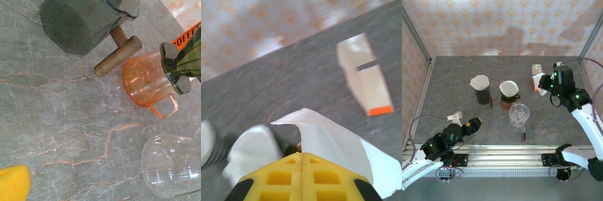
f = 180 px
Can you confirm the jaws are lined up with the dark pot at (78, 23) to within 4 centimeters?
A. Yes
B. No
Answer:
B
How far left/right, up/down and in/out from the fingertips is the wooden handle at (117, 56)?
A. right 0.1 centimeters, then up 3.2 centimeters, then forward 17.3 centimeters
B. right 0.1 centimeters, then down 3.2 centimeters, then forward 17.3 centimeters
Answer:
A
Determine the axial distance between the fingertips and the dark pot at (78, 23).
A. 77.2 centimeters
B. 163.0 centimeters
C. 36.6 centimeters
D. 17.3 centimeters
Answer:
D
